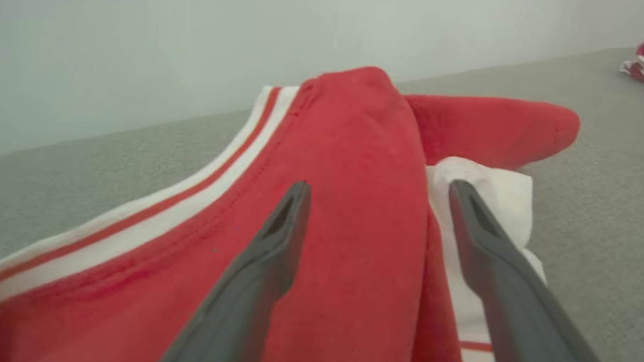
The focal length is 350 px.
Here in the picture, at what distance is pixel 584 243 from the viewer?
180 millimetres

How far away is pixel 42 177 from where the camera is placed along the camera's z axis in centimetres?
26.9

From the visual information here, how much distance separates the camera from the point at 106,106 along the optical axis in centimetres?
47.1

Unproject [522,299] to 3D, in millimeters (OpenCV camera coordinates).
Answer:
(41, 24, 65)

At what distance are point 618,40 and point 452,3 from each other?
42.0 cm

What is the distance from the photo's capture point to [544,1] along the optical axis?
0.527 metres

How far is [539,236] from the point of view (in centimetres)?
18.7

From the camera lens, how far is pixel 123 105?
18.74 inches

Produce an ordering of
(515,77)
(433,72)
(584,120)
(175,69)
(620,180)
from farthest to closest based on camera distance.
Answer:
(433,72)
(175,69)
(515,77)
(584,120)
(620,180)

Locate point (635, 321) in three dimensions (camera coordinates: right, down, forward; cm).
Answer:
(15.5, 7.0, 14.6)

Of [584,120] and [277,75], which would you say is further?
[277,75]

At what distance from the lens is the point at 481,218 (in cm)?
8.8

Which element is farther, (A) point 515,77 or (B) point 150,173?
(A) point 515,77

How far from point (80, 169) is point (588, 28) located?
793 mm

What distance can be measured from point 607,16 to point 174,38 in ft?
2.433

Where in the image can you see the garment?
(346, 145)

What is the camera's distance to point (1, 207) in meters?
0.245

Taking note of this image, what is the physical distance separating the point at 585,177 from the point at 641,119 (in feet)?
0.434
